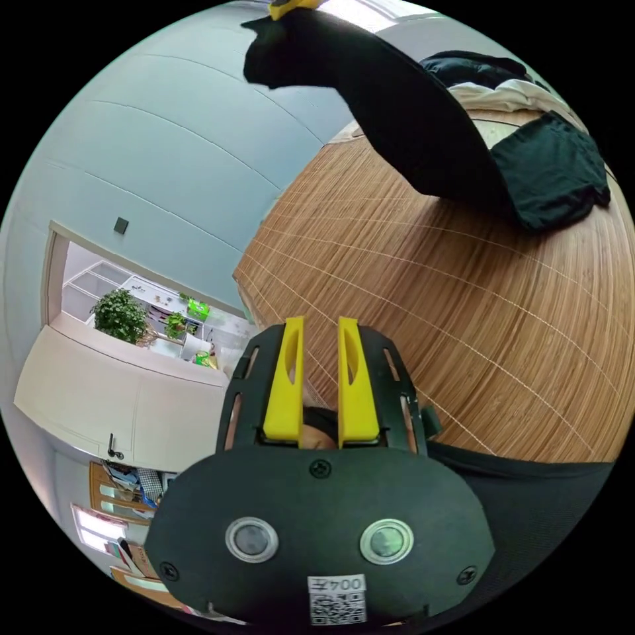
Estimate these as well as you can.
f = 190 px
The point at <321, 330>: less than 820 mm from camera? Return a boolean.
True
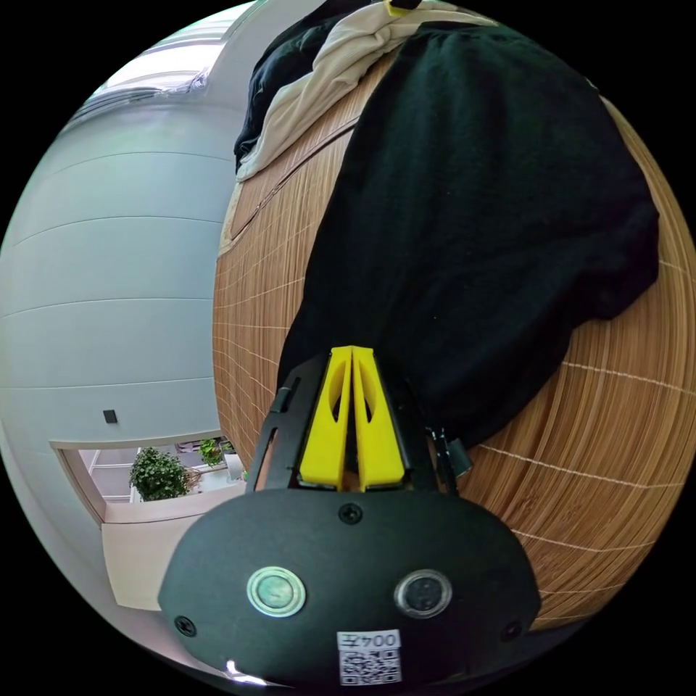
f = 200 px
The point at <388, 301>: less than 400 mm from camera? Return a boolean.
True
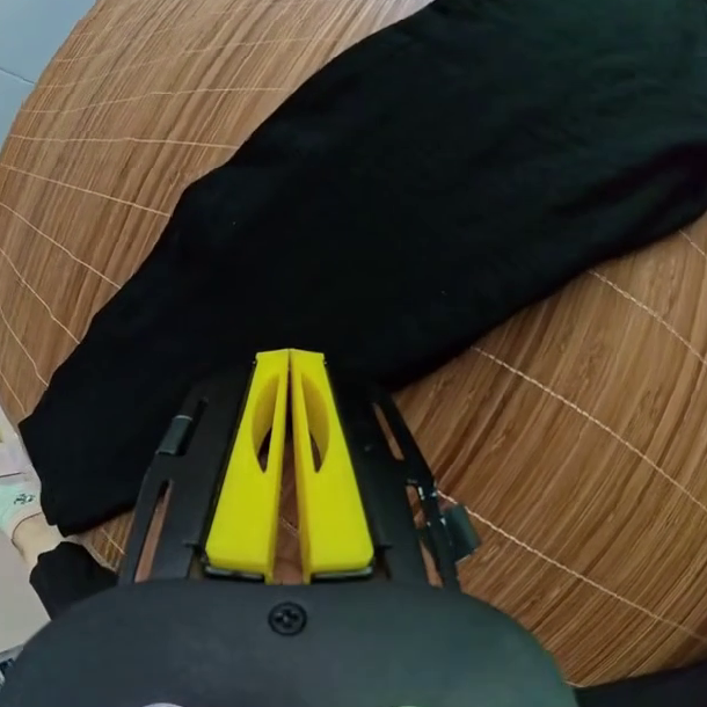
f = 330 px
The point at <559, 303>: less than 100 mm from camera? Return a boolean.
False
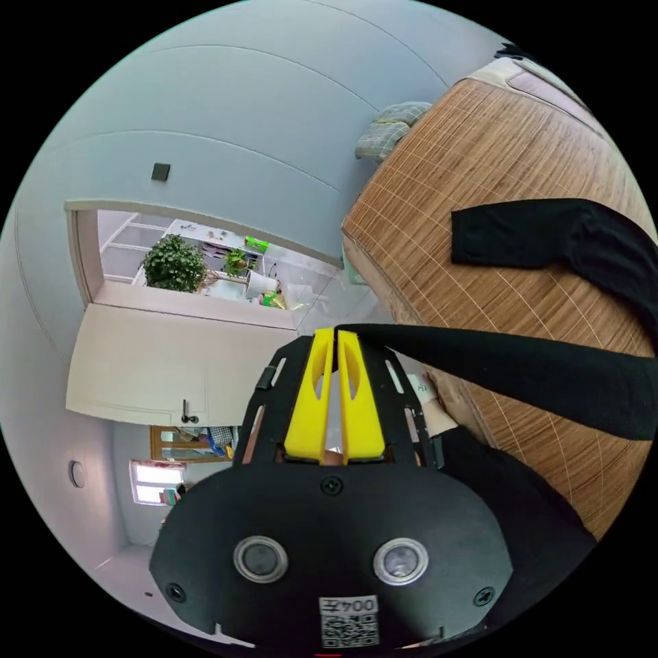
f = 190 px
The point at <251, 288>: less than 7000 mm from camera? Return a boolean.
True
